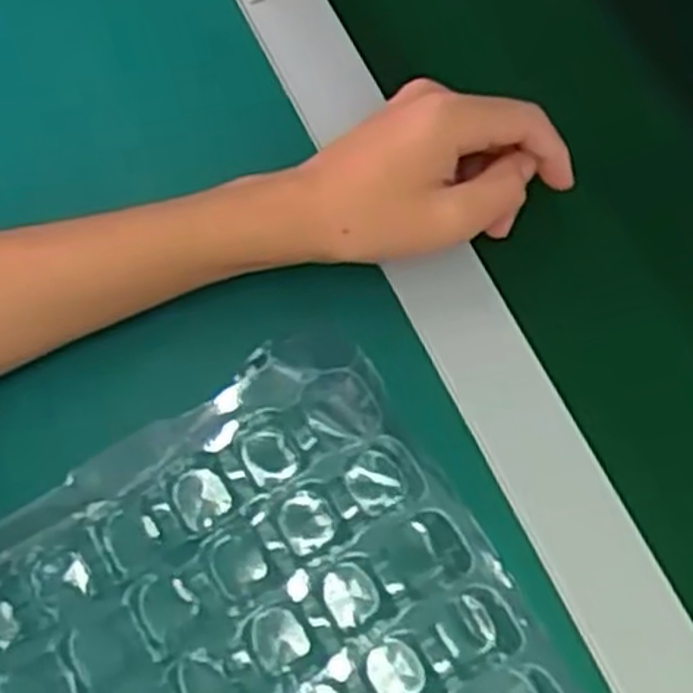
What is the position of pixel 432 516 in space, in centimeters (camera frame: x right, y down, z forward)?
(3.3, 6.5, 39.1)

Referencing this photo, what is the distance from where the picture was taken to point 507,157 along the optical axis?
397 millimetres

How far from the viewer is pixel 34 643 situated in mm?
375

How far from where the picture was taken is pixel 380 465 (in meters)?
0.40

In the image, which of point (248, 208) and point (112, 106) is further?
point (112, 106)

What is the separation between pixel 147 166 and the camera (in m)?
0.52

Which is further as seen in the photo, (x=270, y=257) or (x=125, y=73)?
(x=125, y=73)

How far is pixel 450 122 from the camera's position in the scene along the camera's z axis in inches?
14.76

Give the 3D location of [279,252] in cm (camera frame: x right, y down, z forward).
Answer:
(-2.8, -3.9, 38.8)

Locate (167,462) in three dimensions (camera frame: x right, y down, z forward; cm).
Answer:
(-7.2, 4.6, 38.1)

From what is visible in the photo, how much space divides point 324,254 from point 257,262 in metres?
0.03

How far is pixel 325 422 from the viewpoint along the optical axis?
15.80 inches

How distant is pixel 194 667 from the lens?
0.38 meters

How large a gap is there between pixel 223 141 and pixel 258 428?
19.0 centimetres

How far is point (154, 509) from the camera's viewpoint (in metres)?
0.39

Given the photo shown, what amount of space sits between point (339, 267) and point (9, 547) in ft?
0.58

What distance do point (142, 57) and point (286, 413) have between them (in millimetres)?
212

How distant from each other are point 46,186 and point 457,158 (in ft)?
0.84

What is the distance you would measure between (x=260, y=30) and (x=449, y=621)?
29.0cm

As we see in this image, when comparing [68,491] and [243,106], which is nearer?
[68,491]

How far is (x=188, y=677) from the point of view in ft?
1.24
